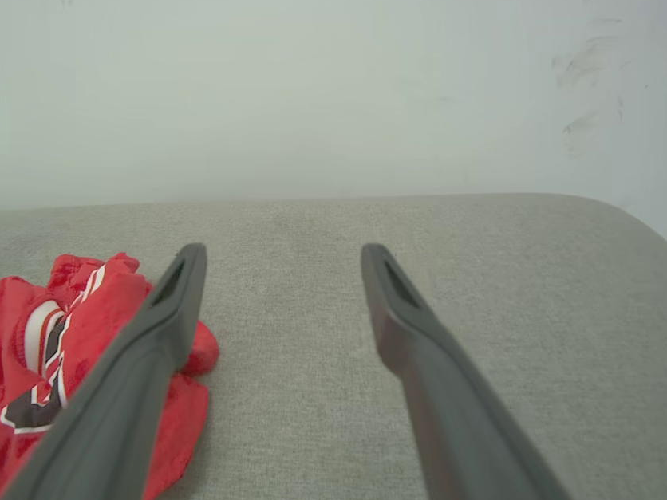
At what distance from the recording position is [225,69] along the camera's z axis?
0.566 meters

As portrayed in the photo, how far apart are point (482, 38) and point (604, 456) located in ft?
1.700

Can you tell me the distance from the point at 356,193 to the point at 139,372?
643 mm

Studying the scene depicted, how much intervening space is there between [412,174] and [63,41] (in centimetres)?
59.8

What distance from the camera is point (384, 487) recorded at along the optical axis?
0.723ft

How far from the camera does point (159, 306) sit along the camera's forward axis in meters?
0.081

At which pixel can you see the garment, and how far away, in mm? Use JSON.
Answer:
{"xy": [9, 381], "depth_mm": 239}

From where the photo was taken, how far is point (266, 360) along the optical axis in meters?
0.278

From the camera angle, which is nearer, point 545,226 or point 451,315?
point 451,315

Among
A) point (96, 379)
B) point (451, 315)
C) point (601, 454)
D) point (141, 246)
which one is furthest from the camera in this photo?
point (141, 246)

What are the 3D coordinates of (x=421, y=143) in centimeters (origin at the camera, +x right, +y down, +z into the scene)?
(13.9, -17.2, 64.1)

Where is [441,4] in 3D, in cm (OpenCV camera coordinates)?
(14.5, -33.0, 52.7)

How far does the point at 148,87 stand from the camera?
577 mm

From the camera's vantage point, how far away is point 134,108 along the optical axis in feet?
1.954

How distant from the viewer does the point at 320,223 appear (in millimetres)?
433

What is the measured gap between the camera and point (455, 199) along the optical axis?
49.1 centimetres

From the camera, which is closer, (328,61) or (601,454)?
(601,454)

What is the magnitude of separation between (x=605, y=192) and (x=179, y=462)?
2.463 ft
